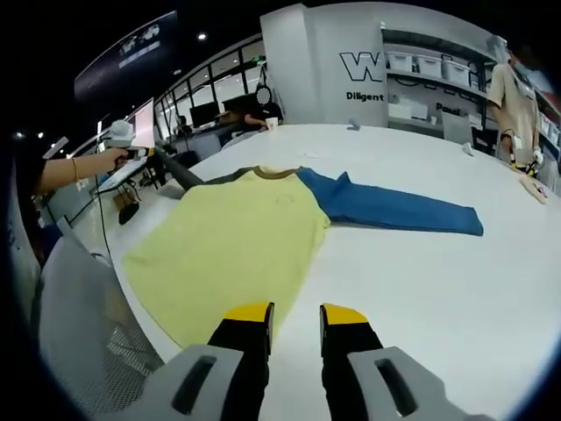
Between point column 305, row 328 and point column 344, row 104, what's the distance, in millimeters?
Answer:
2783
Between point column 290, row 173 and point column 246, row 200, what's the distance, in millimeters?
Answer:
129
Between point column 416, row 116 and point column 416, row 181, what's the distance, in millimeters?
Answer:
1993
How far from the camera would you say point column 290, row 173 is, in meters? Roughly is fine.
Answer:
0.43
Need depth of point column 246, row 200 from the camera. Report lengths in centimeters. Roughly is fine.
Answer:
37
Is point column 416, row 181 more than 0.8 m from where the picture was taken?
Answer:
No
